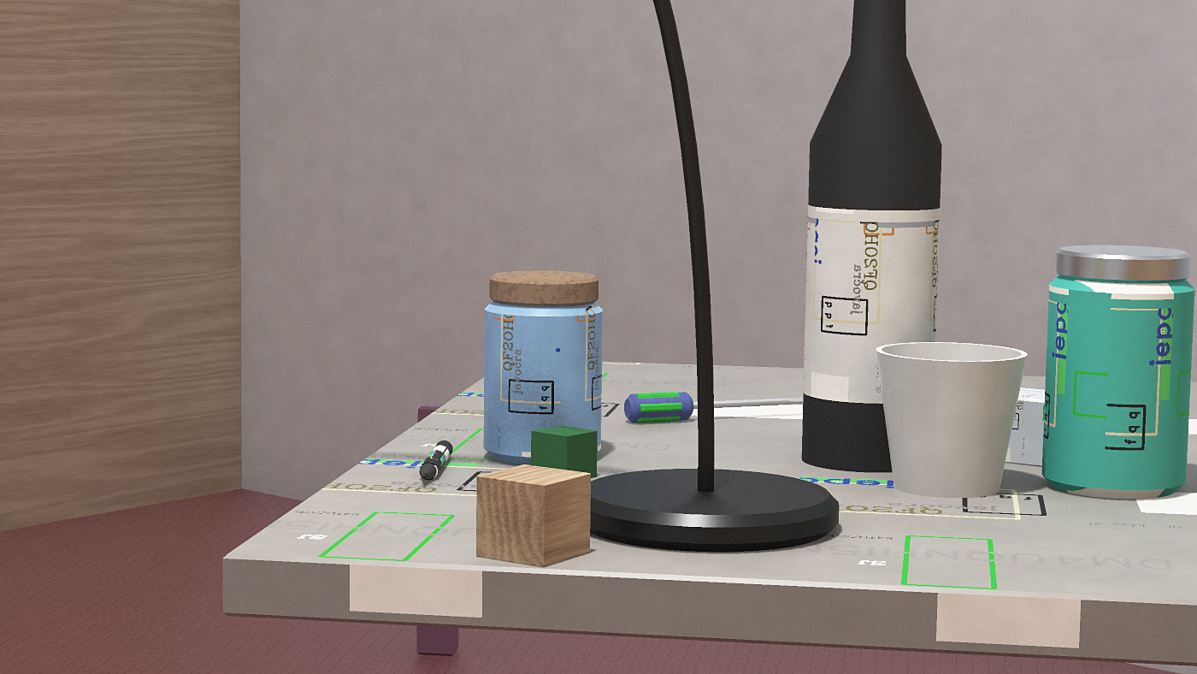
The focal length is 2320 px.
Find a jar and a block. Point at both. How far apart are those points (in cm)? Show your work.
Jar: pixel (540, 358), depth ≈ 131.6 cm
Block: pixel (565, 449), depth ≈ 127.6 cm
Gap across the image ≈ 5.2 cm
Depth gap = 131.6 − 127.6 = 4.0 cm
Straight-line distance = √(gap across the image² + depth gap²) = √(5.2² + 4.0²) = 6.6 cm
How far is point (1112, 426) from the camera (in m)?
1.247
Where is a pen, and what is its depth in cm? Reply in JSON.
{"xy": [436, 460], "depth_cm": 129.0}
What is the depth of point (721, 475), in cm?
120.8
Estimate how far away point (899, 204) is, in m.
1.307
